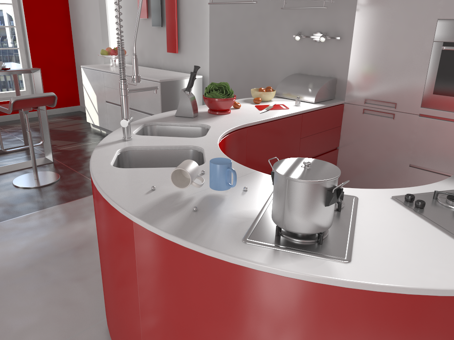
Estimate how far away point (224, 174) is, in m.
1.382
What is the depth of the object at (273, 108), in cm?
292.3
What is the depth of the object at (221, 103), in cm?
270.9
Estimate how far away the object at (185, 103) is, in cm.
257.9
